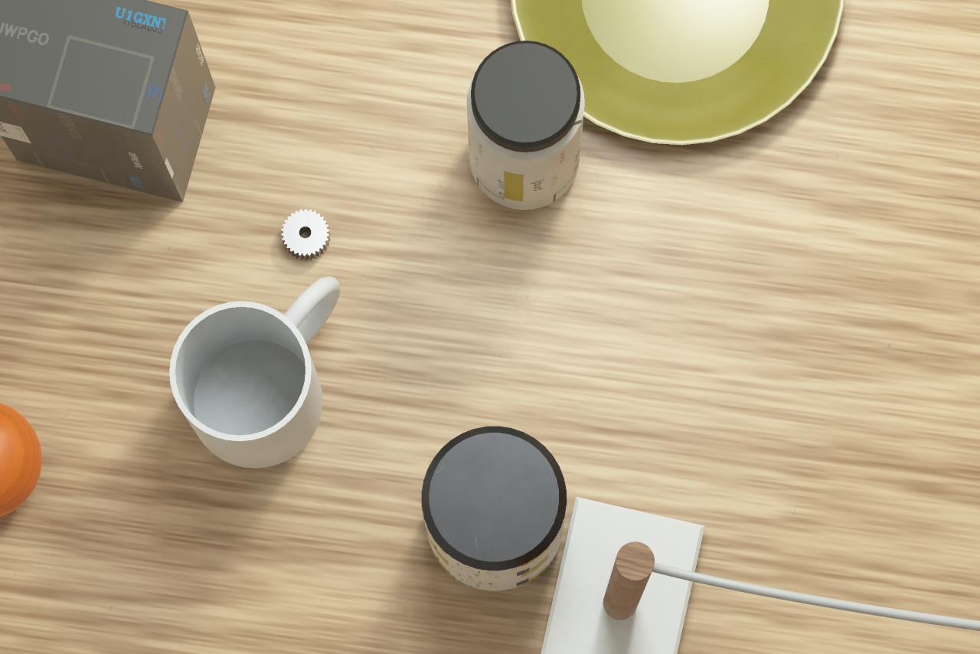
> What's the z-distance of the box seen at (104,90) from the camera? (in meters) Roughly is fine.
~1.6 m
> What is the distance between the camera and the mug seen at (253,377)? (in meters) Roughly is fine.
~1.7 m
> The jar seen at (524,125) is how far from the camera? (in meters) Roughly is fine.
~1.6 m
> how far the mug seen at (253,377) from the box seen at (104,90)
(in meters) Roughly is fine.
~0.2 m
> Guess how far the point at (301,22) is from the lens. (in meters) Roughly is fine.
~1.7 m
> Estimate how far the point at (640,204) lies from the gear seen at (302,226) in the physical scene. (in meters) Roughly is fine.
~0.2 m
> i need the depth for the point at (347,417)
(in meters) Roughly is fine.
~1.7 m
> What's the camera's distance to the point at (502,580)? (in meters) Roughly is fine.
~1.6 m
